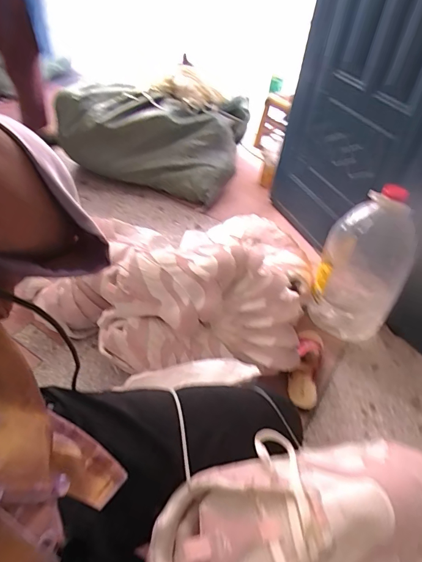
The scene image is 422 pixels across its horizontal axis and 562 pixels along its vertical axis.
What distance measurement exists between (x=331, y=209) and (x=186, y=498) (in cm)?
98.8

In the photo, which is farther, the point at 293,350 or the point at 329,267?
the point at 329,267

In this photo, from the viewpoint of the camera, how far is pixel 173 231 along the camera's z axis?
1.32m

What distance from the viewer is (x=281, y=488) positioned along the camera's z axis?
34.5 cm

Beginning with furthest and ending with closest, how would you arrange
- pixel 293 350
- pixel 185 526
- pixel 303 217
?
pixel 303 217, pixel 293 350, pixel 185 526

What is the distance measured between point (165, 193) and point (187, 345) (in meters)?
0.76

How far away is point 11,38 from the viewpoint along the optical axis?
1200mm

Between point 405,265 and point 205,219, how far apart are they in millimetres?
699

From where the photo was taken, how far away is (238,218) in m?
1.30

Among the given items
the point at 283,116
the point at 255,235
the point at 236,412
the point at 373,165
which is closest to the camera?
the point at 236,412

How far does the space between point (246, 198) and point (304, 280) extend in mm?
660

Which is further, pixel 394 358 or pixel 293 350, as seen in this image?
pixel 394 358

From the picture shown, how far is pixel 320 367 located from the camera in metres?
0.96

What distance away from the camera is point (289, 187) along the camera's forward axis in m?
1.32

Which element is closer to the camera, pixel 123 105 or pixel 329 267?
pixel 329 267

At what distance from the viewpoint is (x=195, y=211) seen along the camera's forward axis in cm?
139.8

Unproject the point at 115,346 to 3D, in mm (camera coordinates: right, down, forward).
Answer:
(-205, 140, 832)

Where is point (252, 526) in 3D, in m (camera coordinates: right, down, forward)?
(0.035, 0.207, 0.325)

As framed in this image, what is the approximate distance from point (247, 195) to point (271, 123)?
1.263ft

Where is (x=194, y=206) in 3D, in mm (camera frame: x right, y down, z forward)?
(-58, -268, 1393)

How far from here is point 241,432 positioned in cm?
40.9

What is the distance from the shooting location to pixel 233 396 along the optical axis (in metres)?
0.46

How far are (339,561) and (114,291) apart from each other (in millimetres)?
626
